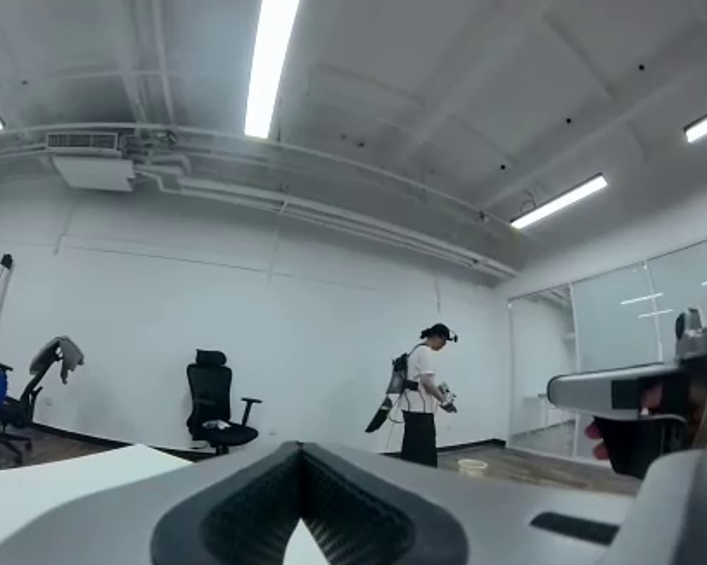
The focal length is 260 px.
The spot at pixel (99, 311) sits 1.84 m from the camera.
Checking the spot at pixel (97, 360) against the spot at pixel (127, 182), the one with less depth is the spot at pixel (97, 360).
As for the spot at pixel (191, 351) and the spot at pixel (471, 220), the farther away is the spot at pixel (471, 220).
Between the spot at pixel (538, 375) and the spot at pixel (118, 341), the one more in the foreground is the spot at pixel (118, 341).
